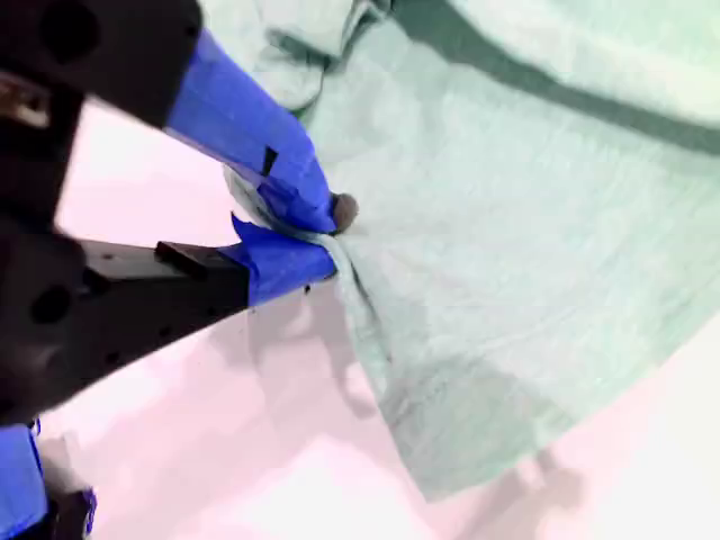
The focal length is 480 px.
[request] Between the point at (344, 469) and the point at (545, 501), how far is it in mm?
[reply] ~64mm.
[request] Between the point at (263, 380) and the point at (323, 471), how far is it in mm?
[reply] ~41mm.
[request] Between the point at (125, 411) and the point at (563, 513), how far is it in mm?
[reply] ~167mm.
[request] What depth does the camera see the point at (563, 513) at in mm?
[reply] ~142mm.
[request] How far away from the viewer does the point at (344, 469) sit in mm?
[reply] ~166mm.
